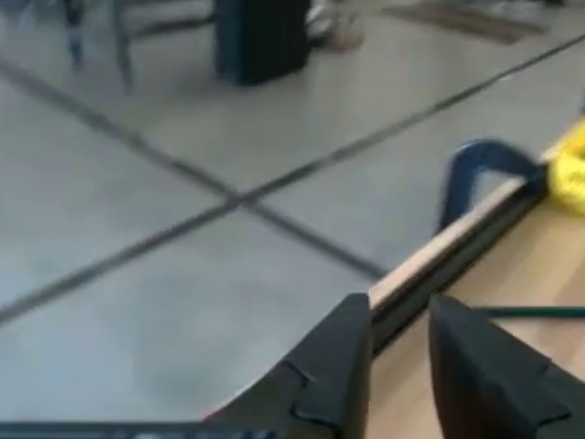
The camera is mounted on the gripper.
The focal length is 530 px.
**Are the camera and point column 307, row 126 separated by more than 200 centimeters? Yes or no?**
yes

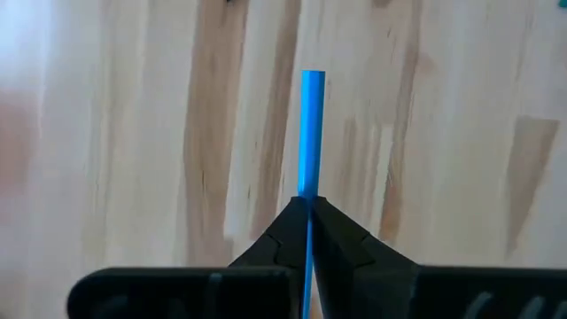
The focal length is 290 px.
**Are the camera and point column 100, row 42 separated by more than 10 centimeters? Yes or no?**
yes

